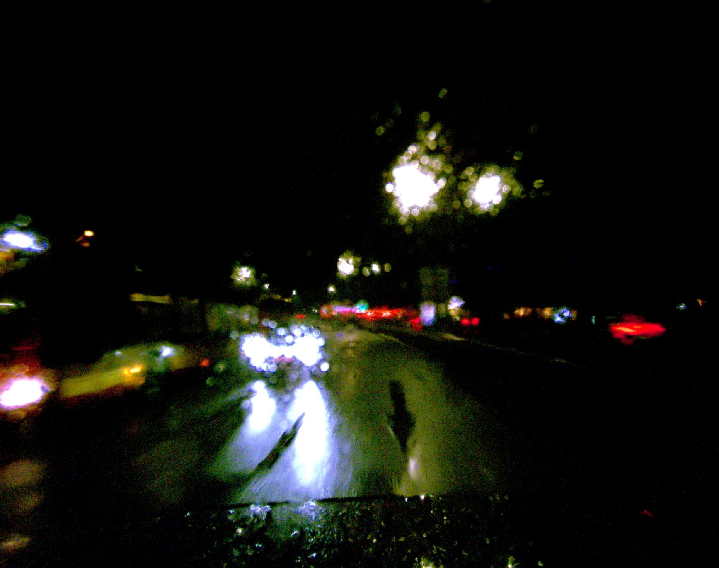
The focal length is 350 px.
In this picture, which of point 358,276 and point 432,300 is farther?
point 358,276

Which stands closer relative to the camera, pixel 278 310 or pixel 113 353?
pixel 113 353

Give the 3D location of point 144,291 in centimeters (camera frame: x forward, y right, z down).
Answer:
(780, -453, 19)

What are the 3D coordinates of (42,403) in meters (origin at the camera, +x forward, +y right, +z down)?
(5.22, -4.54, 1.73)

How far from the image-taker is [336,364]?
12.9m

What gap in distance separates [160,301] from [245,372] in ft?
14.5

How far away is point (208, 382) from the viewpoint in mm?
10335

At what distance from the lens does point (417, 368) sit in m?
11.4

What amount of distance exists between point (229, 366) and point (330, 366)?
3321mm

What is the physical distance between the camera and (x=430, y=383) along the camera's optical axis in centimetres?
881

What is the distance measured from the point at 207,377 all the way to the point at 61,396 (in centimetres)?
464

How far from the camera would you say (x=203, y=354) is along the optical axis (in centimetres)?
995

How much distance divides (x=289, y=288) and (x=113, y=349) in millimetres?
56732

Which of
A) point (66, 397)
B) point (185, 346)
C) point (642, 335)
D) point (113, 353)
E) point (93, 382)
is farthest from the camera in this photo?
point (642, 335)

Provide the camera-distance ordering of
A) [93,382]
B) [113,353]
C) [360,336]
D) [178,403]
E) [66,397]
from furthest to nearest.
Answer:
[360,336] > [178,403] > [113,353] > [93,382] > [66,397]

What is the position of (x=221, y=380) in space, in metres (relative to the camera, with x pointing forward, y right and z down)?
(10.29, -3.99, 2.83)

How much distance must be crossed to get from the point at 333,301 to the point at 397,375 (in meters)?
66.7

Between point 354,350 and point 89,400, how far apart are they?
1327cm

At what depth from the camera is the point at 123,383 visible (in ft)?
22.3

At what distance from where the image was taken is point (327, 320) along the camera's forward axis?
77.4 meters

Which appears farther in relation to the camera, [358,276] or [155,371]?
[358,276]

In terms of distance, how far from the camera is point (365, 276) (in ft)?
217

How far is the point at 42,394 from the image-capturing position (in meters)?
5.20
